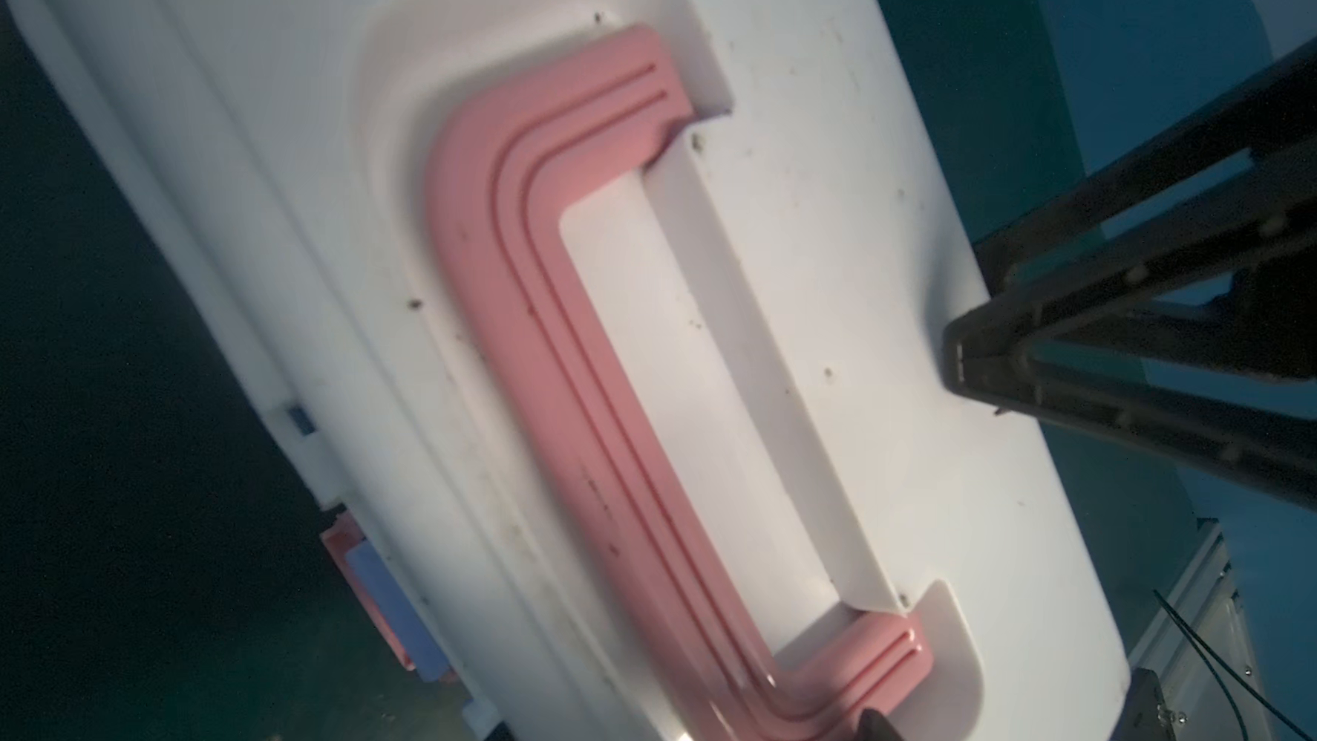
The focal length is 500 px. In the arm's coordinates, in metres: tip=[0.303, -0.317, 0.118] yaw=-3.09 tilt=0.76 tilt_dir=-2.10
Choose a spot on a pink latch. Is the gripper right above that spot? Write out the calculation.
Pink latch: at (573, 122)
Spot straight below the gripper: (685, 728)
Gap right in the image ≈ -0.030 m
Gap up in the image ≈ 0.091 m
Image right, in the arm's axes = (cos(yaw), sin(yaw)) = (cos(-3.09), sin(-3.09)) = (-0.999, -0.052)
Image up, in the arm's axes = (-sin(yaw), cos(yaw)) = (0.052, -0.999)
Move = gap right × image right + gap up × image up = -0.030 × (-0.999, -0.052) + 0.091 × (0.052, -0.999) = (0.035, -0.089) m
Goal = tip + move = (0.303, -0.317) + (0.035, -0.089) = (0.338, -0.406) m
Distance to move = √(0.035² + (-0.089)²) = 0.096 m
Lined up (within 0.02 m)? 0.096 ≥ 0.02, so no
